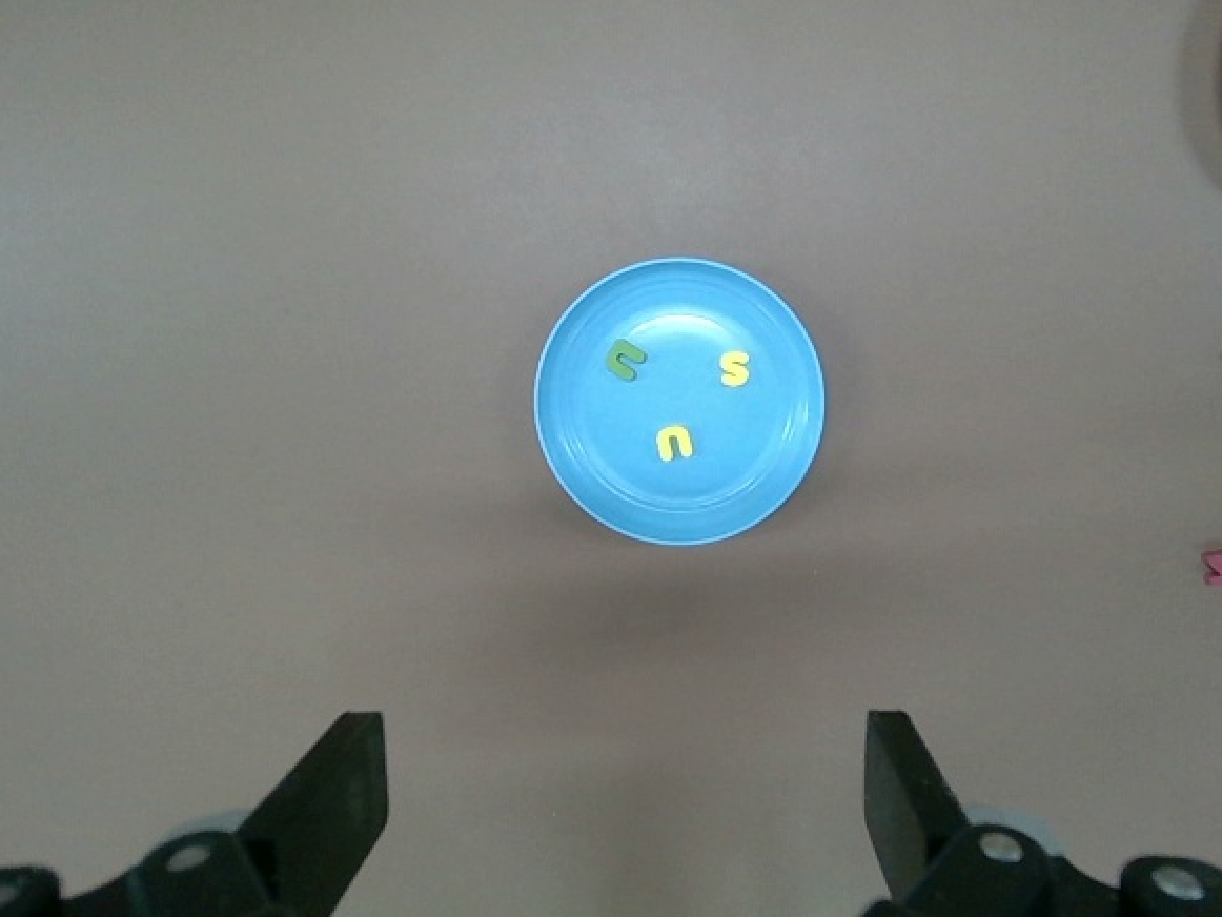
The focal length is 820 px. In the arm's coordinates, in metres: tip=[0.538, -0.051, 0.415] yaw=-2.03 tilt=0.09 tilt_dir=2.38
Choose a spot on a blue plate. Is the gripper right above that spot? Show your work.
Blue plate: pixel (680, 375)
Where the gripper would land: (680, 407)
Offset right in the picture ≈ 0.000 m
Offset up in the picture ≈ 0.022 m
Picture right, in the arm's axes = (cos(yaw), sin(yaw)) = (cos(-2.03), sin(-2.03)) = (-0.443, -0.896)
Picture up, in the arm's axes = (-sin(yaw), cos(yaw)) = (0.896, -0.443)
Move = offset right * picture right + offset up * picture up = 0.000 * (-0.443, -0.896) + 0.022 * (0.896, -0.443) = (0.020, -0.010) m
Goal = tip + move = (0.538, -0.051) + (0.020, -0.010) = (0.558, -0.061) m
Distance to move = sqrt(0.020^2 + (-0.010)^2) = 0.022 m
Lined up (within 0.02 m)? 0.022 >= 0.02, so no
